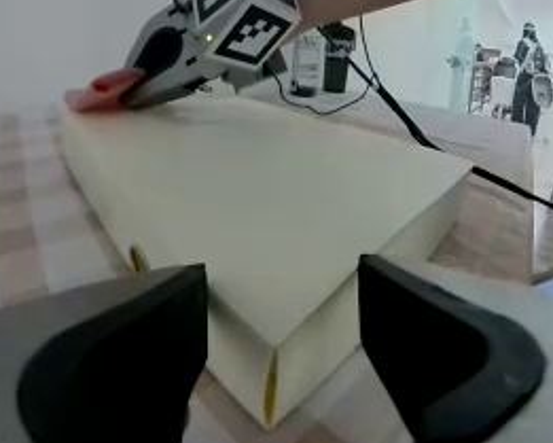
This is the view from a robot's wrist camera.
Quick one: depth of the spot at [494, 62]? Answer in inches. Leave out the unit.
88.2
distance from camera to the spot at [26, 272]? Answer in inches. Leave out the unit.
7.4
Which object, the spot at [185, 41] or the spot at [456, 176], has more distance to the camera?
spot at [185, 41]
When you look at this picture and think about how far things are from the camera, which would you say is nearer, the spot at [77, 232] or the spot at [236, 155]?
spot at [236, 155]
